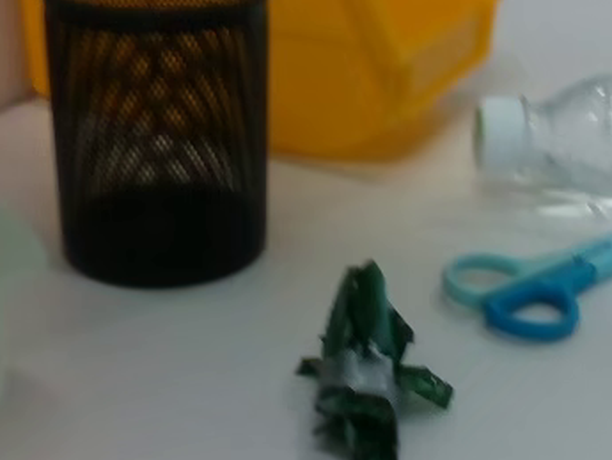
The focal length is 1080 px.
straight-line distance the holder at 155,114 to point 554,425 ... 16.1 cm
shallower of the holder at 155,114 and point 538,126 ... The holder at 155,114
point 554,425 camera depth ... 31.7 cm
point 64,380 depth estimate ... 33.3 cm
distance camera to point 366,201 ... 45.4 cm
